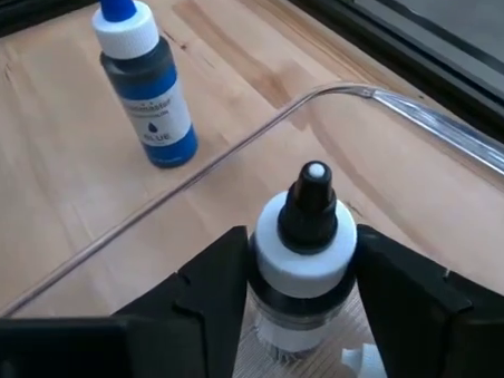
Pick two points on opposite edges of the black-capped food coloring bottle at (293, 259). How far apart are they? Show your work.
Physical span ~ 2.6 cm
Edge pixels: (252, 258), (350, 261)
Apparent span = sqrt((350 - 252)**2 + (261 - 258)**2) = 98 px
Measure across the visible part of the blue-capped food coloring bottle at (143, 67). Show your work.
Physical span ~ 3.3 cm
Edge pixels: (111, 84), (171, 54)
Apparent span = sqrt((171 - 111)**2 + (84 - 54)**2) = 67 px
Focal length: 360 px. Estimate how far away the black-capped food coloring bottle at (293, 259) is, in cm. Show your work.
Distance from the camera = focal length * physical span / apparent span = 360 * 2.6 / 98 = 9.6 cm
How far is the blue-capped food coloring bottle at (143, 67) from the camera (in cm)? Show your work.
Distance from the camera = focal length * physical span / apparent span = 360 * 3.3 / 67 = 17.7 cm
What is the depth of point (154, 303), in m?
0.06
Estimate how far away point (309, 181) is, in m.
0.08
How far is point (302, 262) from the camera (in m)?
0.09
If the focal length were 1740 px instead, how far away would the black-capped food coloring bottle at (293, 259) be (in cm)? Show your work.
Distance from the camera = focal length * physical span / apparent span = 1740 * 2.6 / 98 = 46.2 cm
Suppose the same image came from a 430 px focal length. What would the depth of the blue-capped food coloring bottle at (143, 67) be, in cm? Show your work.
Distance from the camera = focal length * physical span / apparent span = 430 * 3.3 / 67 = 21.2 cm
